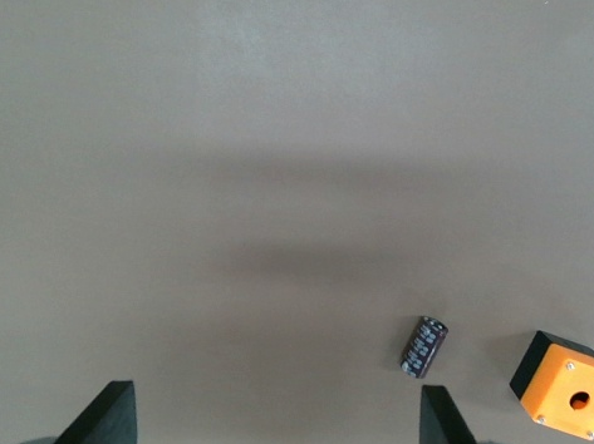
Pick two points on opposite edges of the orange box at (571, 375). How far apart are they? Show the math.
Physical span: about 9.7 cm
Edges: (545, 426), (587, 347)
Apparent span = sqrt((587 - 545)^2 + (426 - 347)^2) = 89 px
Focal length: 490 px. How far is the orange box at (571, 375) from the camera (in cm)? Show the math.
Distance = focal length * physical span / apparent span = 490 * 9.7 / 89 = 53.4 cm
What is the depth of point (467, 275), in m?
0.521
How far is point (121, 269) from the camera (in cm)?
51.6
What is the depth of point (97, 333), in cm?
53.4
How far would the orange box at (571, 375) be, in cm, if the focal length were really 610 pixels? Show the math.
Distance = focal length * physical span / apparent span = 610 * 9.7 / 89 = 66.5 cm
